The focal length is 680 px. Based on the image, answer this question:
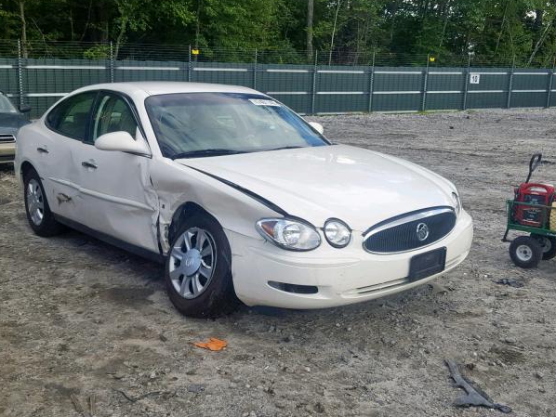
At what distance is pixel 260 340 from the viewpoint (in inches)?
167

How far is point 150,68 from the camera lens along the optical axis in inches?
879

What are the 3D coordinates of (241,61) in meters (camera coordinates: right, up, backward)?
(-1.52, 6.07, -28.28)

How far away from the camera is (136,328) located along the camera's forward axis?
4405 millimetres

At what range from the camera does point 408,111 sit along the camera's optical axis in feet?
95.3

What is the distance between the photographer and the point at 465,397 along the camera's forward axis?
3.55 meters

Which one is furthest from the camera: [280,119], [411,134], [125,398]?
[411,134]

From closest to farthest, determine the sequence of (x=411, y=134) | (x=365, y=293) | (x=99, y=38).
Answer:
(x=365, y=293)
(x=411, y=134)
(x=99, y=38)

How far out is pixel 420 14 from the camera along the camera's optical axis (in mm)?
49716

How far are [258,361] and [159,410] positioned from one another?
754 mm

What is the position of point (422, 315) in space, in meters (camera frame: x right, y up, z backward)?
(1.00, -0.74, -4.73)

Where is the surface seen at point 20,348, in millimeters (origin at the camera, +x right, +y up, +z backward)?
(-1525, -833, -4053)

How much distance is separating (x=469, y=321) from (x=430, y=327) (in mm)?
305

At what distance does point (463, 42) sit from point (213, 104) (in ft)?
158

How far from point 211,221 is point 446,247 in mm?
1551

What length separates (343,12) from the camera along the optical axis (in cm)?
4521

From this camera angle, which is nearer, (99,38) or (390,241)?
(390,241)

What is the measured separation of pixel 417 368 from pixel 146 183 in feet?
7.46

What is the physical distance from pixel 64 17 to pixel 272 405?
3299cm

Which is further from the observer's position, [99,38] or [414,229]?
[99,38]

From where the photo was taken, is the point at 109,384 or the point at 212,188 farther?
the point at 212,188

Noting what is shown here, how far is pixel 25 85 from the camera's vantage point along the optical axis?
2013 centimetres

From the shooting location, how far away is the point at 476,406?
3.47 meters
